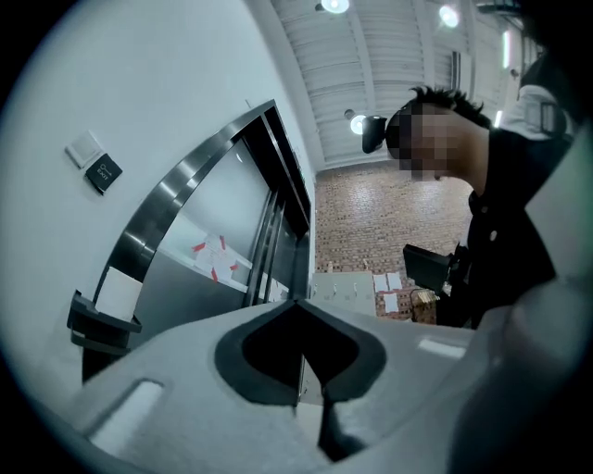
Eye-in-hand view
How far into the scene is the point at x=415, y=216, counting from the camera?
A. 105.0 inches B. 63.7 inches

A. 105.0 inches

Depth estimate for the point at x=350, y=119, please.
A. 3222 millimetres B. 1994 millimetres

A. 3222 millimetres

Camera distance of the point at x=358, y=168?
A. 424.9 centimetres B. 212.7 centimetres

A. 424.9 centimetres

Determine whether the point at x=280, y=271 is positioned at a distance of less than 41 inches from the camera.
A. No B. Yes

A. No

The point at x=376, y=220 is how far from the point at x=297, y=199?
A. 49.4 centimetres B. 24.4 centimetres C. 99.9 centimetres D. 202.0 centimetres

D. 202.0 centimetres

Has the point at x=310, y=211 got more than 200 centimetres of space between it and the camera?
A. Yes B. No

A. Yes

